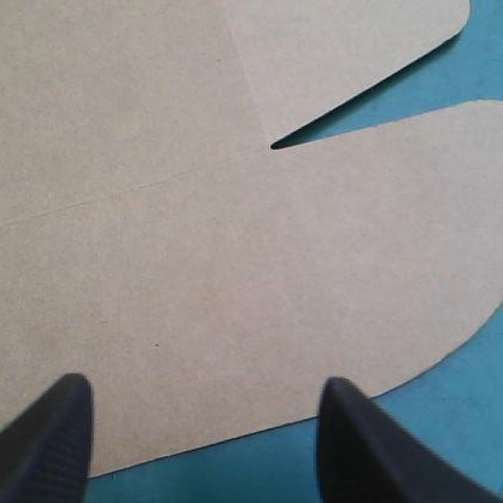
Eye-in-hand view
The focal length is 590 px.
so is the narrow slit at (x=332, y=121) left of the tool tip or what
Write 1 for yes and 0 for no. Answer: 0
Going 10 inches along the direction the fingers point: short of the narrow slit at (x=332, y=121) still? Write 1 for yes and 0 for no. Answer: 0
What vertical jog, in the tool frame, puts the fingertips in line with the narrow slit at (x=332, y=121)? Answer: up by 1.6 inches
